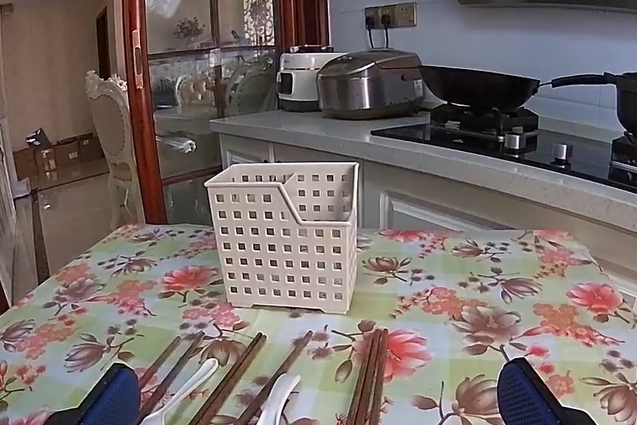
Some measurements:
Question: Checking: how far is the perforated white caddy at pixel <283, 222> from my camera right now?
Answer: 42.8 centimeters

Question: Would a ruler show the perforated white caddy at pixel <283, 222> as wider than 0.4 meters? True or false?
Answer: false

